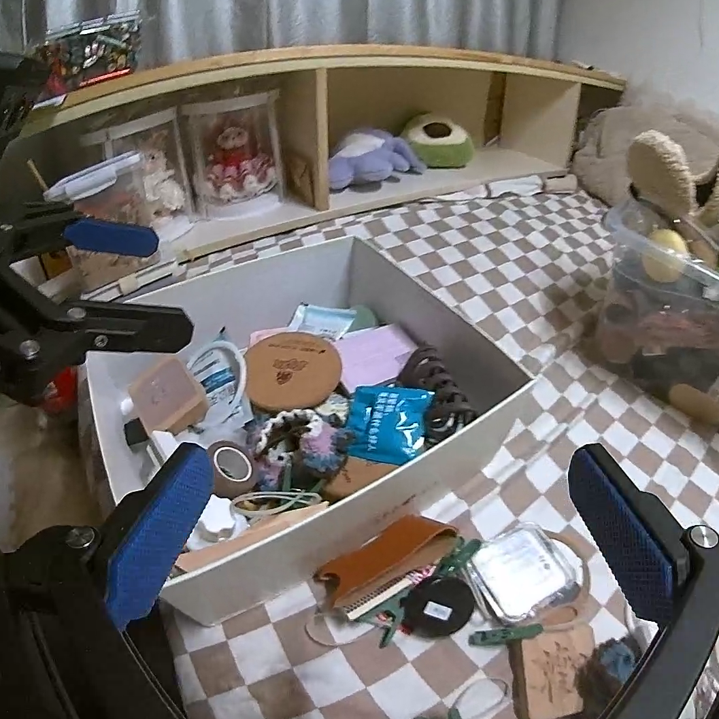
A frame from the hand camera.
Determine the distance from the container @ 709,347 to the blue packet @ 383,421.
About 382mm.
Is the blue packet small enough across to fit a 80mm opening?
Yep
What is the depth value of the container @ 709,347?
386mm.
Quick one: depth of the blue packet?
Depth: 319mm.
